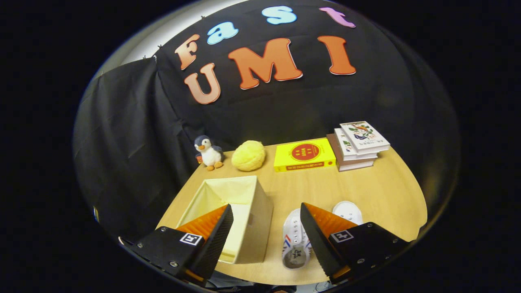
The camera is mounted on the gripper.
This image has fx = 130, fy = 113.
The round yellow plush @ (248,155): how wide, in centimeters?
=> approx. 14.3 centimeters
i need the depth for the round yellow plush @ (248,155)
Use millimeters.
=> approx. 577 millimeters
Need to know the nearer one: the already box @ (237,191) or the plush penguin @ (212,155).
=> the already box
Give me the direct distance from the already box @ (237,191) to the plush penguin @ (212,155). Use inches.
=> approx. 15.9 inches
